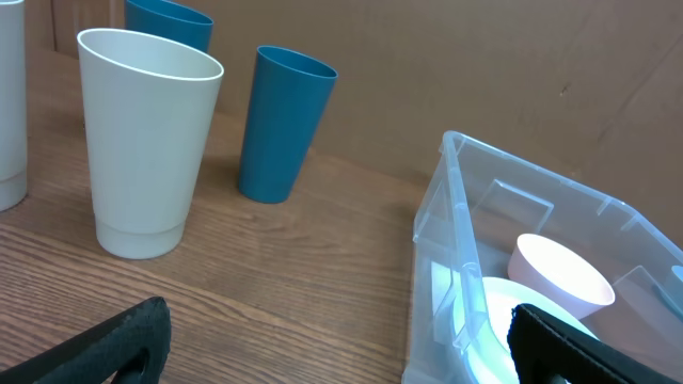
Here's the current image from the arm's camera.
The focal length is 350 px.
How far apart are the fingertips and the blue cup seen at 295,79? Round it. About 0.28 metres.
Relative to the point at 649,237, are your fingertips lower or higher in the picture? Lower.
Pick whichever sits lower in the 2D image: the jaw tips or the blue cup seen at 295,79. The jaw tips.
